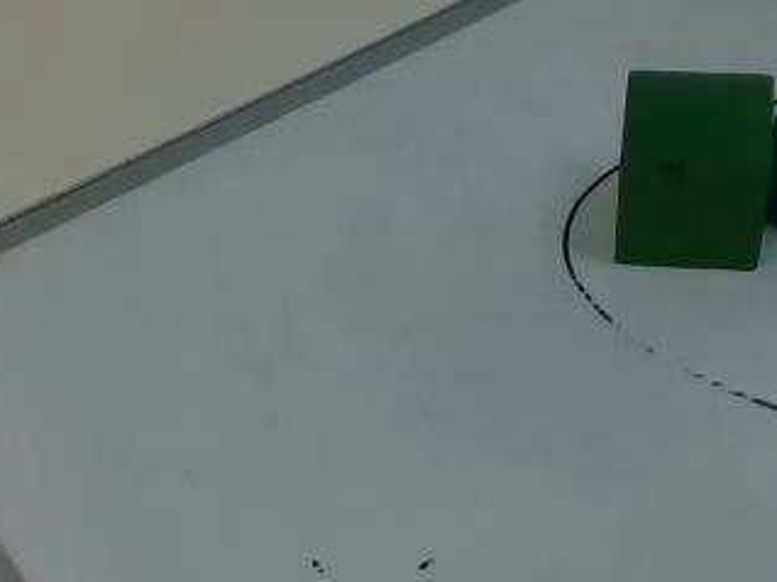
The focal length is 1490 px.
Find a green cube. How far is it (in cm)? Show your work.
Location: (700, 128)
Opposite edges: (690, 267), (700, 74)
Apparent size = √((700 - 690)² + (267 - 74)²) = 193 px
True size ≈ 6.6 cm
Distance from the camera = focal length · true size / apparent size = 1490 · 6.6 / 193 = 51.0 cm
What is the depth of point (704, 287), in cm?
52.9
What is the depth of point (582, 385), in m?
0.50
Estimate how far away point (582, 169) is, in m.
0.57
